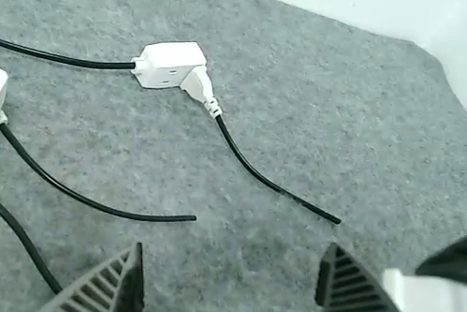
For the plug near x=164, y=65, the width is 3 centimetres.
